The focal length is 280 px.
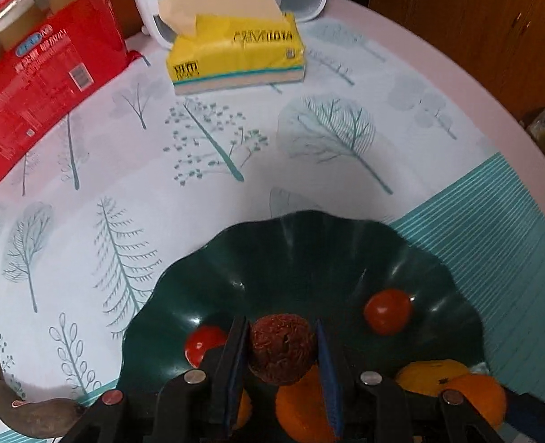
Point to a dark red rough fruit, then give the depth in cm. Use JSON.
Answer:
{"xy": [281, 346], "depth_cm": 9.6}

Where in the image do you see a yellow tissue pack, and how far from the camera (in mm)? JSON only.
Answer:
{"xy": [236, 52], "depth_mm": 223}

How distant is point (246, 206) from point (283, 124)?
3.46 inches

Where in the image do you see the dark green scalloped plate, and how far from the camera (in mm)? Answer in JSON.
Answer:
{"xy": [306, 247], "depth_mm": 168}

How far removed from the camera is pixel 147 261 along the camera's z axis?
18.6 centimetres

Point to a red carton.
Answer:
(24, 82)

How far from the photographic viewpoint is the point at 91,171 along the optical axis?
22.8cm

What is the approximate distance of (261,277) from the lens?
6.57 inches

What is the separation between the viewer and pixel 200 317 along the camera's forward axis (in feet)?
0.510

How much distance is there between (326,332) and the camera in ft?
0.323

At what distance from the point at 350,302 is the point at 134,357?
0.138m

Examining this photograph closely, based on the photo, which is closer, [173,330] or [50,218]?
[173,330]

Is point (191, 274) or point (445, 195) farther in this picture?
point (445, 195)

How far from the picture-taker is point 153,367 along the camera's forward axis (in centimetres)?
13.8

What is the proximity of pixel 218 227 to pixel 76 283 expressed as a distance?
0.131m

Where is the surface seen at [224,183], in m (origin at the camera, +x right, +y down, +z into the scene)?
(-0.037, -0.029, 0.210)

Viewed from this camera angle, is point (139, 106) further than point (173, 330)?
Yes

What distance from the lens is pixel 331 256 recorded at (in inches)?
6.59

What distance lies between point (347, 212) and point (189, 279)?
118mm

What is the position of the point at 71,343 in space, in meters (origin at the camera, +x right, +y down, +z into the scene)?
(-0.161, 0.090, 0.159)

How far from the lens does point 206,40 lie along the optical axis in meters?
0.217

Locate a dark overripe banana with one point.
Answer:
(32, 414)
